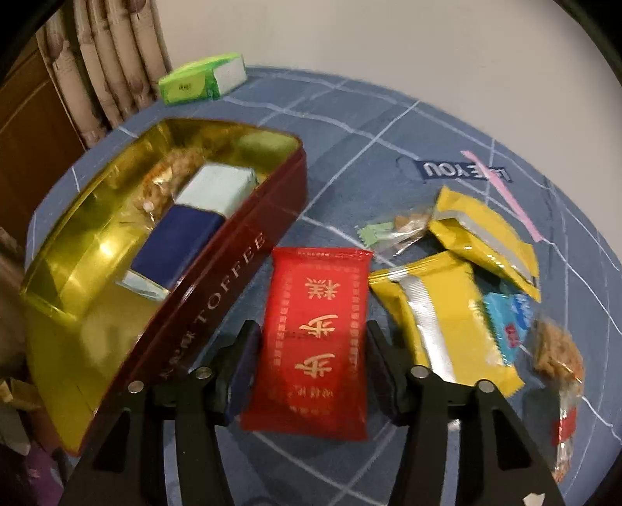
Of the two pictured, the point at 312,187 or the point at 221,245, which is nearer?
the point at 221,245

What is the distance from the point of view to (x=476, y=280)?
13.3 centimetres

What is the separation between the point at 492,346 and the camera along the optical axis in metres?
0.098

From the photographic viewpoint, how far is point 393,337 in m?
0.125

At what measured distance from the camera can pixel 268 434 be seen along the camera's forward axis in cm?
10.0

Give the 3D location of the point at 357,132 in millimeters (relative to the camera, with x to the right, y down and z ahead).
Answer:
(50, -139, 222)

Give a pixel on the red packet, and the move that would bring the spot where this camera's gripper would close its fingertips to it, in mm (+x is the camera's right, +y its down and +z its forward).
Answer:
(317, 335), offset (3, -3, -19)

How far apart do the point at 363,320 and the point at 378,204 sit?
0.315ft

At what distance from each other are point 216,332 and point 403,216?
0.489ft

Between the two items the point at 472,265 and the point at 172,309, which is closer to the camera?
the point at 172,309

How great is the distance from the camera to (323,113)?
24.6 cm

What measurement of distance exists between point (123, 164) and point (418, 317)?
0.883 ft

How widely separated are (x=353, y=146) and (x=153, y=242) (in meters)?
0.192

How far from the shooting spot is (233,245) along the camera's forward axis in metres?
0.110

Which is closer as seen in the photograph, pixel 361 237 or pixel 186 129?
pixel 361 237

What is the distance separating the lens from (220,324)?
130 mm

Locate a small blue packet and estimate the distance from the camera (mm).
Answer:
[507, 311], 100 mm

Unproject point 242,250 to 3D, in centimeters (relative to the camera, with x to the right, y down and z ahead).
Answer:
(-3.4, -0.8, 12.0)

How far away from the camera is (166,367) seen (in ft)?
0.308

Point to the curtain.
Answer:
(113, 51)

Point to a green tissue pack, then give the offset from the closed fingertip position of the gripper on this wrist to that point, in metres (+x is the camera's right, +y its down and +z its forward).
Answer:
(202,80), offset (-0.170, -0.328, 0.137)
